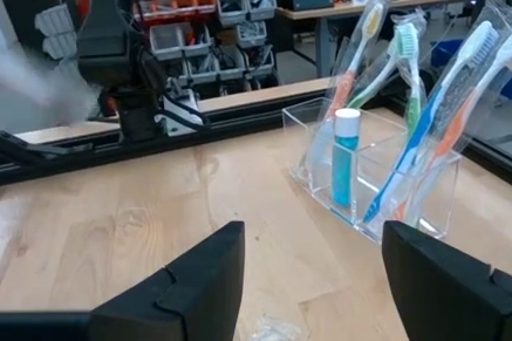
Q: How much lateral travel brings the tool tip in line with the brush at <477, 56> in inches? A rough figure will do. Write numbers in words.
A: Five inches to the right
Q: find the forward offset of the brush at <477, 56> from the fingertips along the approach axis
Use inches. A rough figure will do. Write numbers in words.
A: Eight inches
